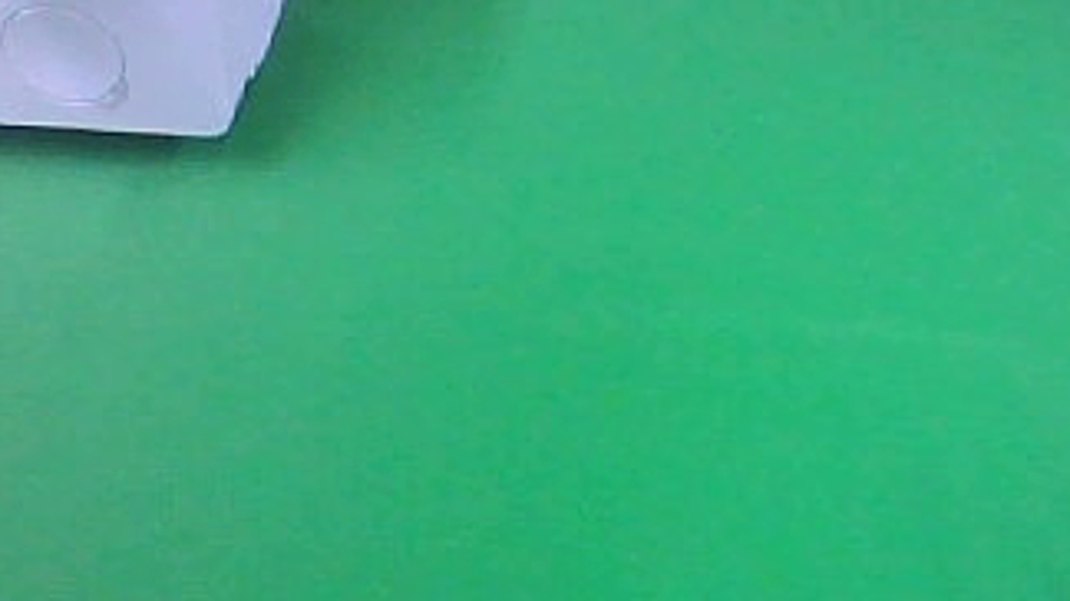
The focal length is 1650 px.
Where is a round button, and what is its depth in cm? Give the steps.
Position in the image: (67, 54)
Edge pixels: (4, 54), (120, 54)
Size in pixels = 120 - 4 = 116 px
Real size ≈ 3.3 cm
Depth = focal length * real size / size in pixels = 1650 * 3.3 / 116 = 46.9 cm
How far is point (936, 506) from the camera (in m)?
0.447
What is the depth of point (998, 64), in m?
0.585
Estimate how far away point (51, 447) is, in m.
0.443
